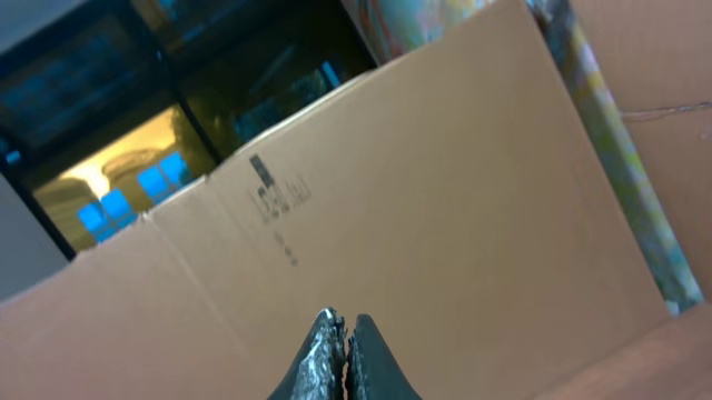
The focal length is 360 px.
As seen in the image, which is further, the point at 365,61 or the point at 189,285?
the point at 365,61

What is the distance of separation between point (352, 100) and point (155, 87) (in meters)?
2.315

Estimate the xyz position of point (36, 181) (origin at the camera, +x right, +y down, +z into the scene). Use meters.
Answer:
(-2.205, -0.119, 2.490)

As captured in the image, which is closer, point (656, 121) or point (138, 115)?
point (656, 121)

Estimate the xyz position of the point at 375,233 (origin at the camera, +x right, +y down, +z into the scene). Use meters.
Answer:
(0.045, 0.069, 0.714)

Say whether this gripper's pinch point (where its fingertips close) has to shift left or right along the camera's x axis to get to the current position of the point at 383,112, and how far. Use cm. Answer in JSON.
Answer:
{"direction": "right", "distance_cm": 5.8}

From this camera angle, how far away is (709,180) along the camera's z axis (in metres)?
0.583

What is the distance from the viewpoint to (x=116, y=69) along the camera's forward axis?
2437 mm

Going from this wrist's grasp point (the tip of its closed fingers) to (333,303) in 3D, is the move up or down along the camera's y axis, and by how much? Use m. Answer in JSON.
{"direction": "down", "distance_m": 0.178}

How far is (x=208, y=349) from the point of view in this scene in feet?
2.423

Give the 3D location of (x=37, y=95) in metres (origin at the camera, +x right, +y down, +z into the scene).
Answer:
(-2.142, -0.705, 2.428)

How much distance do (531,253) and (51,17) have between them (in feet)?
10.314

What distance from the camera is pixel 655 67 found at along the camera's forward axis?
0.558 meters

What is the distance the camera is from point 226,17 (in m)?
2.430

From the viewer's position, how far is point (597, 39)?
24.58 inches

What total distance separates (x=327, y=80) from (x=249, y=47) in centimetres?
57.5

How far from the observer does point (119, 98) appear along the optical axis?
8.073ft

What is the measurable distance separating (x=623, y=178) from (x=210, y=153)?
7.815 feet

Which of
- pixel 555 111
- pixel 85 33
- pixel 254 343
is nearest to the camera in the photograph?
pixel 555 111

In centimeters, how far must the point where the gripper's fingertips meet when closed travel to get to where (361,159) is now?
61.1

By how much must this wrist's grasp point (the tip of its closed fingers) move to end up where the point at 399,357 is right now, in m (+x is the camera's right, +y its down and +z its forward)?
(0.098, 0.294, 0.651)

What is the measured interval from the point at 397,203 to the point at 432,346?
307mm

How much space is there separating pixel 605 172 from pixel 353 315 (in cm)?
58.5

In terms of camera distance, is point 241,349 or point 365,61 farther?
point 365,61

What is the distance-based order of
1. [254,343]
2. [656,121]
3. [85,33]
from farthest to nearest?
[85,33], [254,343], [656,121]

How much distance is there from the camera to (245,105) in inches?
98.39

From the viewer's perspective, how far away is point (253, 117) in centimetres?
250.8
